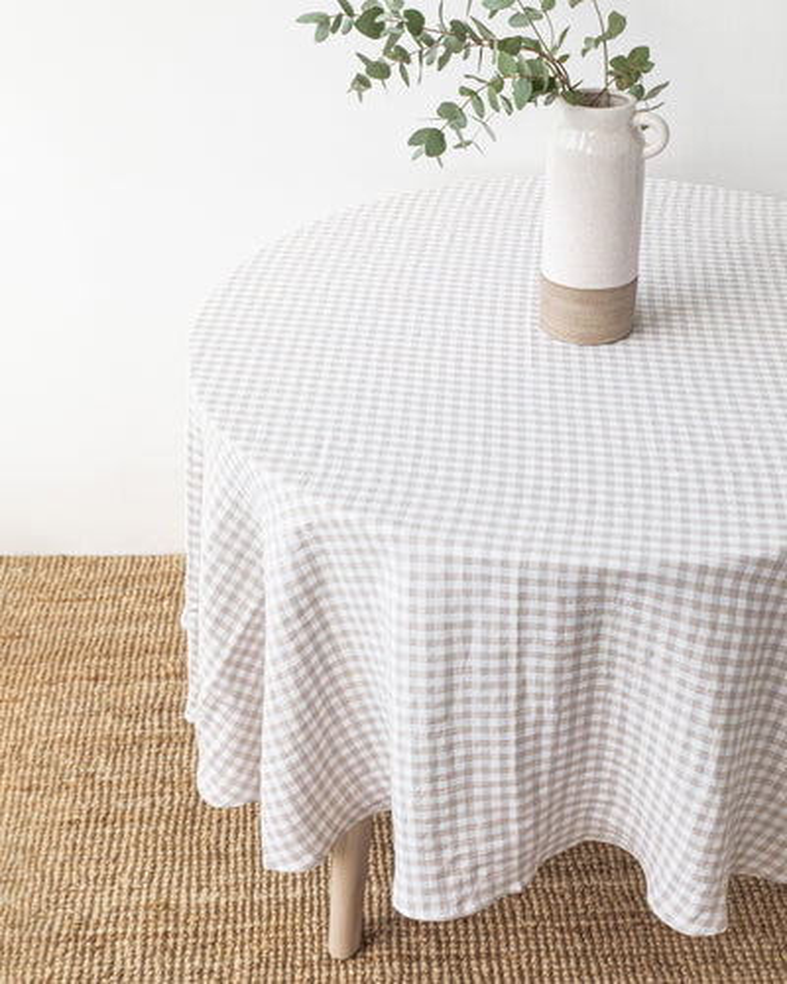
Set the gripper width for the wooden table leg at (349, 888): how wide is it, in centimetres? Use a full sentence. A gripper closing on the wooden table leg at (349, 888) needs an opening of about 4.2 cm.
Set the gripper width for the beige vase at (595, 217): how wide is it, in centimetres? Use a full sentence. A gripper closing on the beige vase at (595, 217) needs an opening of about 11.4 cm.
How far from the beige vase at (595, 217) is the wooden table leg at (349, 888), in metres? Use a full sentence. A straight line from the wooden table leg at (349, 888) to the beige vase at (595, 217) would be 0.934 m long.
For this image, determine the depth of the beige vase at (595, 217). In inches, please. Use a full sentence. In camera coordinates, the beige vase at (595, 217) has a depth of 83.8 in.
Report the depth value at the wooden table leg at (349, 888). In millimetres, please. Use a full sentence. The distance between the lens and the wooden table leg at (349, 888) is 2400 mm.
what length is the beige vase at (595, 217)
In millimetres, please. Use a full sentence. The estimate for the length of the beige vase at (595, 217) is 295 mm.
